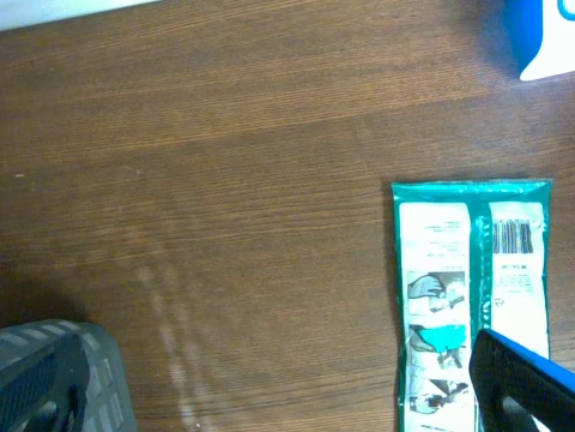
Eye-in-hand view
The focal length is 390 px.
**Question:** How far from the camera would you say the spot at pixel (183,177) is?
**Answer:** 38.6 cm

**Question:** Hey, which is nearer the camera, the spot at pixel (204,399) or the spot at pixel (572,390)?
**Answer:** the spot at pixel (572,390)

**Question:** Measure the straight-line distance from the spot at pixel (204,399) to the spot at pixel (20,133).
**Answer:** 32.9 cm

